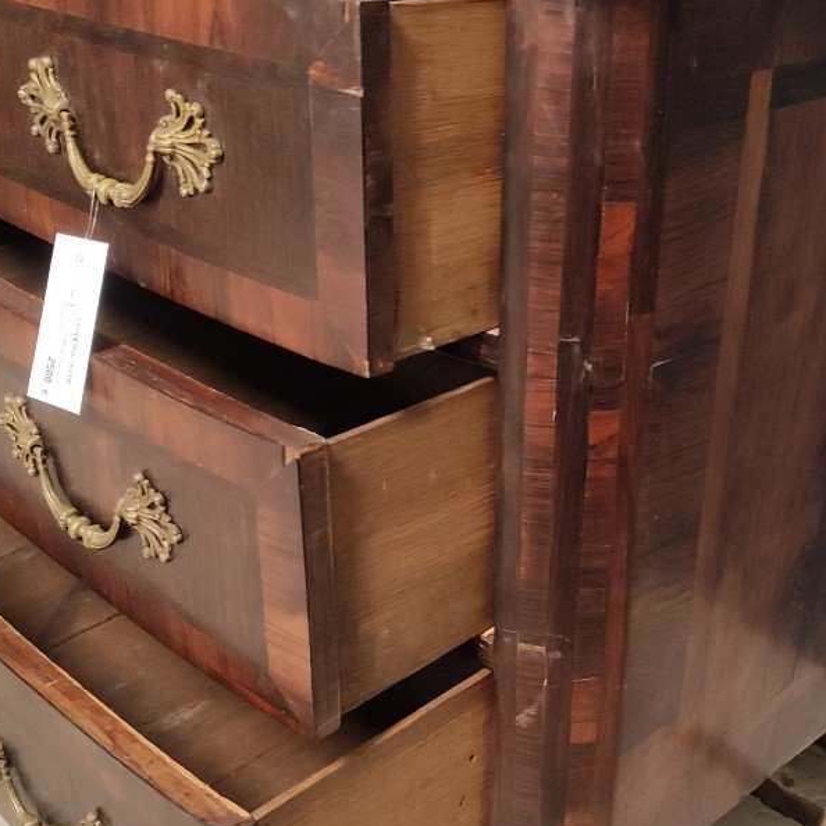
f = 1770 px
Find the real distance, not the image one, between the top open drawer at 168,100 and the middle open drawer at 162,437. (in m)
0.238m
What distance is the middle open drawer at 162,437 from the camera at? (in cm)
126.6cm
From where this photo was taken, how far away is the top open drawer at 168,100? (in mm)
1207mm
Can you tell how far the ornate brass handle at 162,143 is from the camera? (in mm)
1223mm
